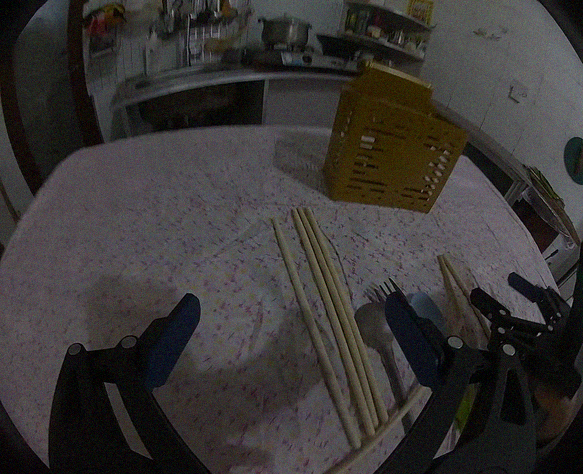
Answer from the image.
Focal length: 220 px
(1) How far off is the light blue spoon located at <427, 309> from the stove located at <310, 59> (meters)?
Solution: 1.13
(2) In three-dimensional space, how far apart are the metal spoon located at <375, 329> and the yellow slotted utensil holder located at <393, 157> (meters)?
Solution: 0.18
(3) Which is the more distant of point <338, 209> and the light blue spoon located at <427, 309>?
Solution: point <338, 209>
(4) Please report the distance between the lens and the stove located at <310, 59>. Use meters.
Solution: 0.85
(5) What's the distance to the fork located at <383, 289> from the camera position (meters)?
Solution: 0.19
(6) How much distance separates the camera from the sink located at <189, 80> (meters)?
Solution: 0.61
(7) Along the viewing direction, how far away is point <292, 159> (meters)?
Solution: 0.31
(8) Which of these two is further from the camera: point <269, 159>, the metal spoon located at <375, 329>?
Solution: point <269, 159>
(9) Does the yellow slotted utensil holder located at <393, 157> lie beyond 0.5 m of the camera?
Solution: No
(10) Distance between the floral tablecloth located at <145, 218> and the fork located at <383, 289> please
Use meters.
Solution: 0.25
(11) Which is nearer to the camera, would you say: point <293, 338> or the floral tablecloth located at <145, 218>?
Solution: point <293, 338>
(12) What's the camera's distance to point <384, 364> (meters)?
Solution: 0.15
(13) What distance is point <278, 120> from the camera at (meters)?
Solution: 1.02
